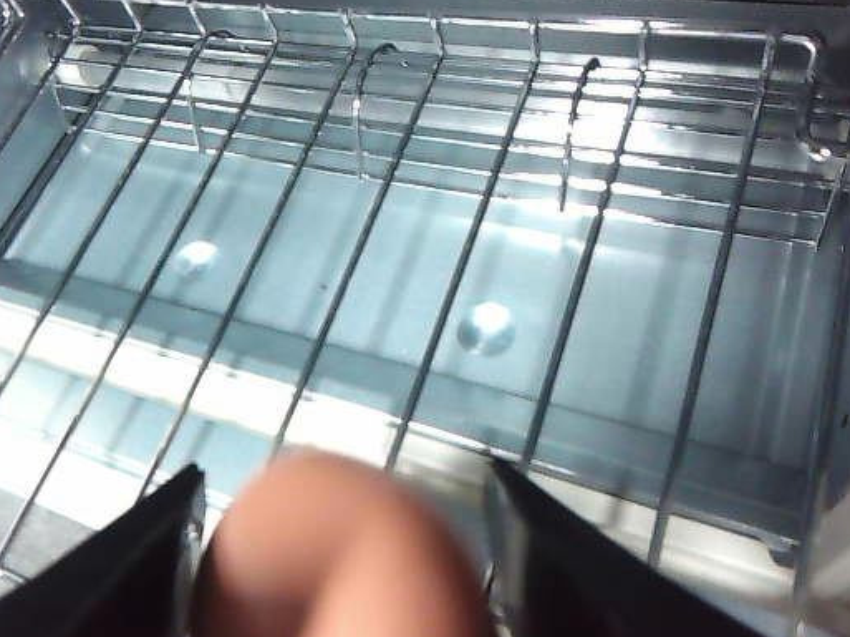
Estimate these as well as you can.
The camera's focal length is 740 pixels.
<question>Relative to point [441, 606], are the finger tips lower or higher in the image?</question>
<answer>higher</answer>
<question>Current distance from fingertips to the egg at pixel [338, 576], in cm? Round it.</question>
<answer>4 centimetres</answer>
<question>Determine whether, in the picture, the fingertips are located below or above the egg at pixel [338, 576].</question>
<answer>above</answer>
